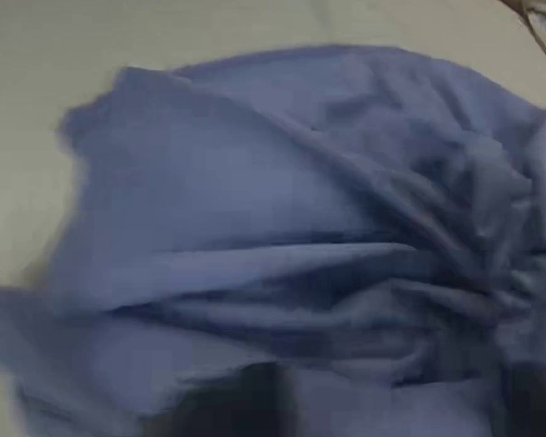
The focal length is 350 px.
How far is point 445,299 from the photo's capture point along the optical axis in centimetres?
15.4

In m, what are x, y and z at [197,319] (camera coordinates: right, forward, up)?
(-0.036, 0.158, -0.045)

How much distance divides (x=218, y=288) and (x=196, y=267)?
1.4 cm

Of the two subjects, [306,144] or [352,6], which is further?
[352,6]

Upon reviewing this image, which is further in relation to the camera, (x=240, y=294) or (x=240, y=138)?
(x=240, y=138)

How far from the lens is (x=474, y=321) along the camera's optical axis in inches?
5.79

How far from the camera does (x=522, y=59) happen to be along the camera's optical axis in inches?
14.08

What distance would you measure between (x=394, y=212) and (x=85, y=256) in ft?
0.52

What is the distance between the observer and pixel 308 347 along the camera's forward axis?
0.16 metres

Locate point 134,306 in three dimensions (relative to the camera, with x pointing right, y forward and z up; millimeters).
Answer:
(-67, 160, -39)

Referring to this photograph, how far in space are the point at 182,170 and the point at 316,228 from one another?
0.247 feet

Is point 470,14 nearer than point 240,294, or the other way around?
point 240,294

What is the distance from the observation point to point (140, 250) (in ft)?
0.54

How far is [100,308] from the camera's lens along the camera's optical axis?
0.15 meters

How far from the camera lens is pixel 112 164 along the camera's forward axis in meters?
0.19

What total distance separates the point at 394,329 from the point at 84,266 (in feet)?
0.49

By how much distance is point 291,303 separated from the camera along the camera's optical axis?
6.54 inches

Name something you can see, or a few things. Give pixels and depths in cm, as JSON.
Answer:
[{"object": "shirt", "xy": [309, 196], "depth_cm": 18.3}]
